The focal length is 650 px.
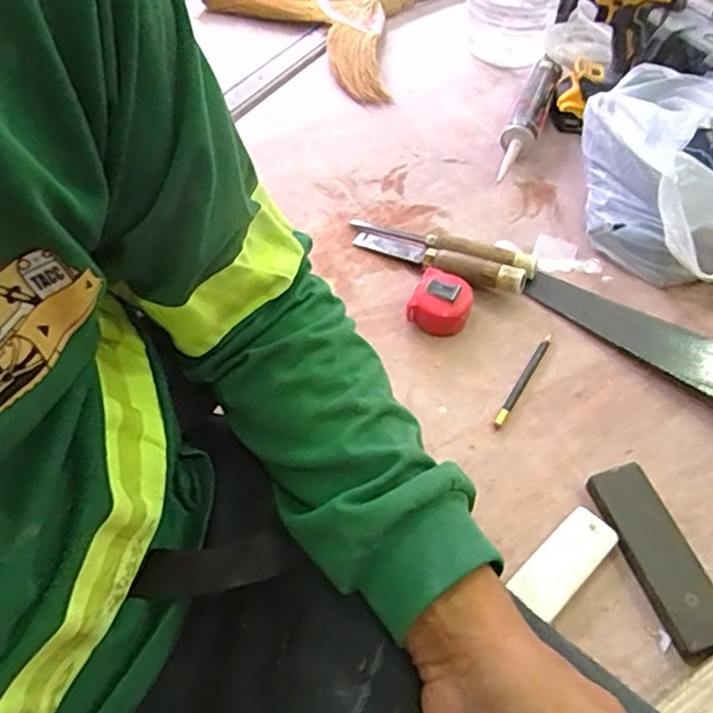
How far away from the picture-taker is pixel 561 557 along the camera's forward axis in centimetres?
54.1

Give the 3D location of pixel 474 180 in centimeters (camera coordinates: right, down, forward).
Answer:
(16.1, -23.9, 84.7)

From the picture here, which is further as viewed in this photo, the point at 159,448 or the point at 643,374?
the point at 643,374

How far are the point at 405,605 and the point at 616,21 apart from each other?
82.2 centimetres

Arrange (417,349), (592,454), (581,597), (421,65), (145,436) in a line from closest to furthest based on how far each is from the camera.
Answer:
(145,436)
(581,597)
(592,454)
(417,349)
(421,65)

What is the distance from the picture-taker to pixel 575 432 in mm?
613

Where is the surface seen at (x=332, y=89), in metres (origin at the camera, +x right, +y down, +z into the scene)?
(-0.036, -0.416, 0.982)

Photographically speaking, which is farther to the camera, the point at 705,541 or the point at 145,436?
the point at 705,541

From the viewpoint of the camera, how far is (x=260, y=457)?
1.323ft

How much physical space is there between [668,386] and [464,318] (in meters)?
0.219

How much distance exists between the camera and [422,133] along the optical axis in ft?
2.905

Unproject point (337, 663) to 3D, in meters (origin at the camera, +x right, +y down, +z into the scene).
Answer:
(-0.009, 0.165, 0.372)

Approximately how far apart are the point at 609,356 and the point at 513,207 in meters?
0.253

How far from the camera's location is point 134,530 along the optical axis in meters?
0.321

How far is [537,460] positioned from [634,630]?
0.506ft

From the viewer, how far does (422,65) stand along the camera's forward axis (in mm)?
1042

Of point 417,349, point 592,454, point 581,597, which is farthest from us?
point 417,349

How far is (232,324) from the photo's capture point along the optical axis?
15.30 inches

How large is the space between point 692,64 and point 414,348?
641 millimetres

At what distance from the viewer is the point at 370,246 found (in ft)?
2.522

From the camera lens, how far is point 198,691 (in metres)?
0.374

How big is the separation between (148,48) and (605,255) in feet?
2.063

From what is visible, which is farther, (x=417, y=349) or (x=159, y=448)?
(x=417, y=349)
